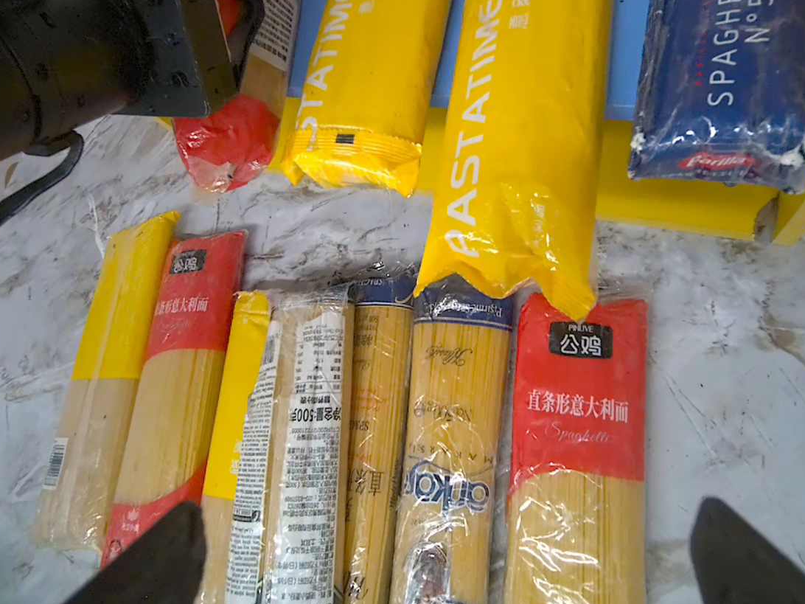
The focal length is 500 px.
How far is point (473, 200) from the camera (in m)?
0.213
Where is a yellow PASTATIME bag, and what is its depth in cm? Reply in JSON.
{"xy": [516, 189], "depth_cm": 20.7}
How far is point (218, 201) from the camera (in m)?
0.501
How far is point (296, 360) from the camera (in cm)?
35.4
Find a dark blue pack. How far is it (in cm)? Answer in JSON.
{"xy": [727, 88], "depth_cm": 18.5}
